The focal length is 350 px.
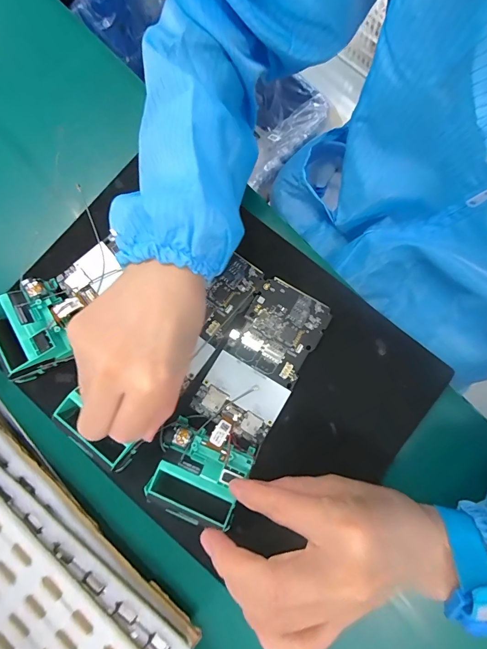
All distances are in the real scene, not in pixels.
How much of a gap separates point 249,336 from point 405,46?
0.227m

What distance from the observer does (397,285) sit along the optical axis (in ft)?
1.131

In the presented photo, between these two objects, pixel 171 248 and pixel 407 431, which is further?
pixel 407 431

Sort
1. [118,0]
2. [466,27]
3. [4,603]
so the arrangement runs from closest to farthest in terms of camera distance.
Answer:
[466,27], [4,603], [118,0]

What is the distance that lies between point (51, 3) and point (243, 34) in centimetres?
30.6

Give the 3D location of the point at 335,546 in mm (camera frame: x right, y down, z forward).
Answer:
(51, 120, 199)

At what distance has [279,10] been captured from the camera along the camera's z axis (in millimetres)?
232

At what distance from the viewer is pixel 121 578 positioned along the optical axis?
276 mm

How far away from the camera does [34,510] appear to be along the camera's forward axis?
284 millimetres

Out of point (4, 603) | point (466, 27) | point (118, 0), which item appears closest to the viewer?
point (466, 27)

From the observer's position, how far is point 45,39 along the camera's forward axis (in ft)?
1.347

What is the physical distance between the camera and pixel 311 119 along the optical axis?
19.24 inches

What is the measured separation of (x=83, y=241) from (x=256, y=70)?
20.9cm

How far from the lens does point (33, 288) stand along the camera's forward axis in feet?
0.973

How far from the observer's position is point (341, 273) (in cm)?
35.9

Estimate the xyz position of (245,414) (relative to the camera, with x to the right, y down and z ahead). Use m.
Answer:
(0.003, 0.073, 0.298)

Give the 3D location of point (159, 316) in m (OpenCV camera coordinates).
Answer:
(-0.050, -0.006, 0.216)

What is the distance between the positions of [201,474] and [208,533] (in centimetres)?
4.9

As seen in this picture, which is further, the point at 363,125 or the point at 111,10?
the point at 111,10

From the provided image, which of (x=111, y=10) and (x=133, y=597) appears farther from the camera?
(x=111, y=10)

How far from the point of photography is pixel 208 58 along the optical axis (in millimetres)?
237

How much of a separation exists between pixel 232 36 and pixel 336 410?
29.5 centimetres

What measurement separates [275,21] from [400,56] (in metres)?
0.099
